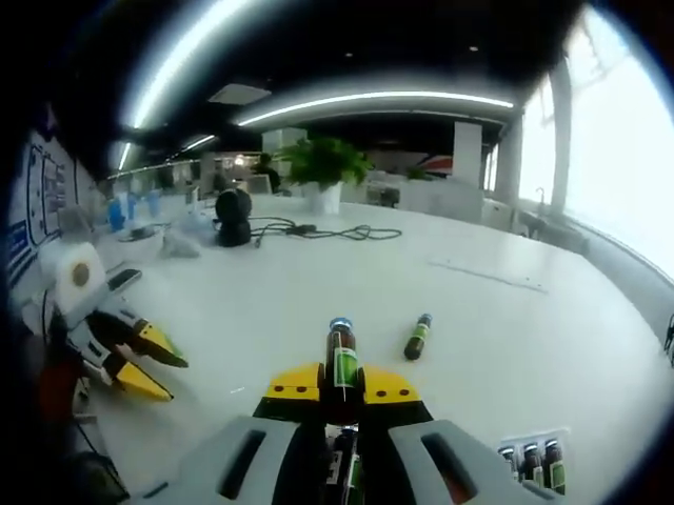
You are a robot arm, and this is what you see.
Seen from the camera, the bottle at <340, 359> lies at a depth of 0.1 meters.
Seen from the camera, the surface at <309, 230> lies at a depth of 0.6 meters.
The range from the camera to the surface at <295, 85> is 3.1 meters.
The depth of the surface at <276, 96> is 3.5 meters.
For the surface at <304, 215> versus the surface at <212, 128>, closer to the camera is the surface at <304, 215>.
